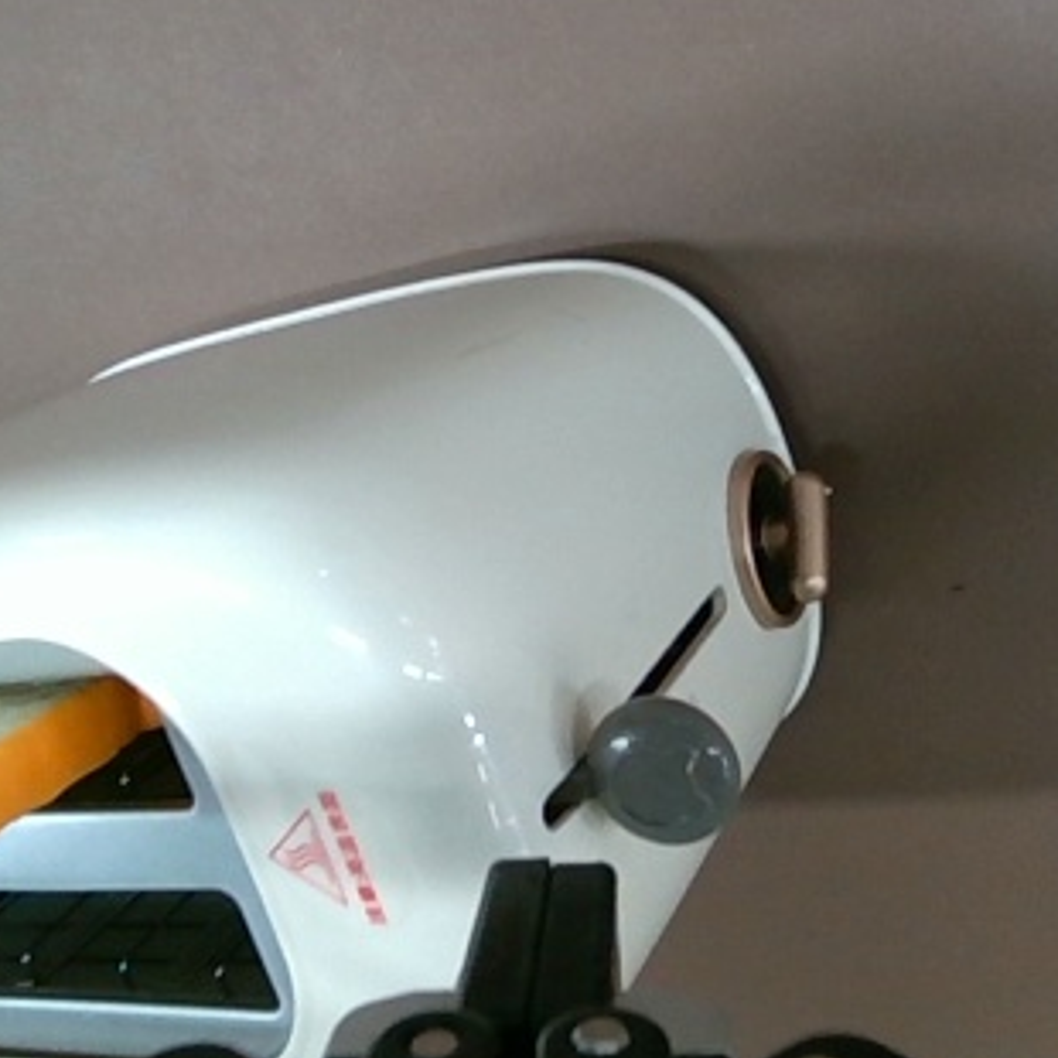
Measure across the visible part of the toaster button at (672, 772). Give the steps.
Actual span ≈ 2.3 cm
Edges: (588, 754), (738, 786)
Span in the image = sqrt((738 - 588)^2 + (786 - 754)^2) = 153 px
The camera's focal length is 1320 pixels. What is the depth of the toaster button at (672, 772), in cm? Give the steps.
Depth = focal length * actual span / span in the image = 1320 * 2.3 / 153 = 19.8 cm
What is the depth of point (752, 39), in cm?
29.5
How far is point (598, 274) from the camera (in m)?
0.303
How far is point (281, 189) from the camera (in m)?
0.355
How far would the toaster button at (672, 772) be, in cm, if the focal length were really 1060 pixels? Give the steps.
Depth = focal length * actual span / span in the image = 1060 * 2.3 / 153 = 15.9 cm
